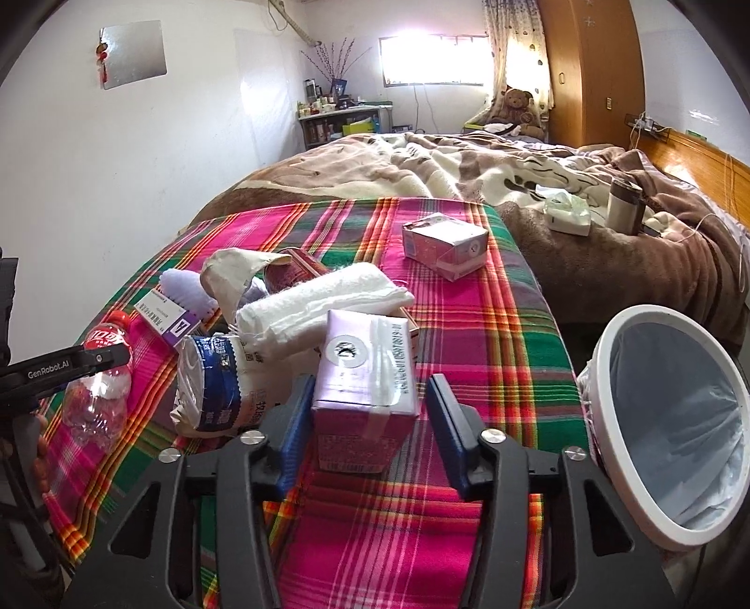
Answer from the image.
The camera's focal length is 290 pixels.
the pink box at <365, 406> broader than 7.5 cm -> no
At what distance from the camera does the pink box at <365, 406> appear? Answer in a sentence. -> The estimated depth of the pink box at <365, 406> from the camera is 9.2 cm.
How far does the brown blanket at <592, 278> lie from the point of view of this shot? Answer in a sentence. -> In camera coordinates, the brown blanket at <592, 278> has a depth of 40.5 cm.
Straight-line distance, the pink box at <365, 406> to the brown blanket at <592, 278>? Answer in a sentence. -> The Euclidean distance from the pink box at <365, 406> to the brown blanket at <592, 278> measures 52.1 cm.
